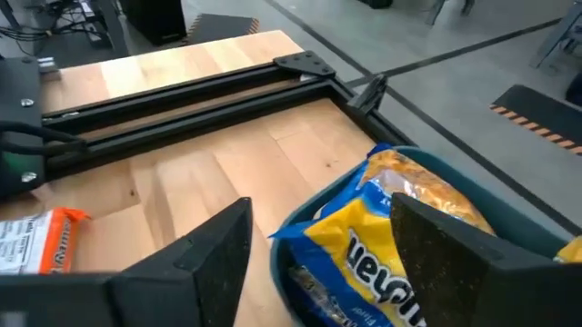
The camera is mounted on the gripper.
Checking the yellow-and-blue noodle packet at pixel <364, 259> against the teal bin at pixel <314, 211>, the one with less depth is the yellow-and-blue noodle packet.
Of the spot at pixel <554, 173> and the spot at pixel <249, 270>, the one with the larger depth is the spot at pixel <554, 173>.
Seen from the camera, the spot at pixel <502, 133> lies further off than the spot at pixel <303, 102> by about 4 ft.
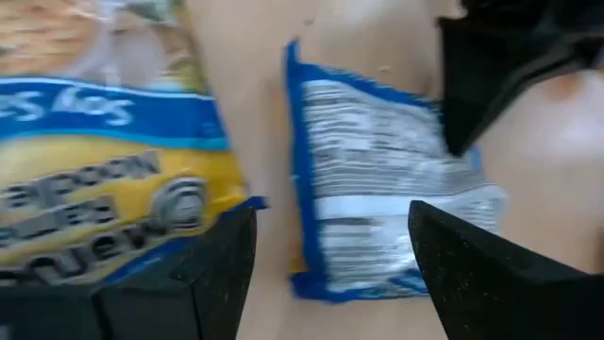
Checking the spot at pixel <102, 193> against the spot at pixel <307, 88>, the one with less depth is the spot at pixel <102, 193>.
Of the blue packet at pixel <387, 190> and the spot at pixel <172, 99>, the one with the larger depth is the blue packet at pixel <387, 190>.
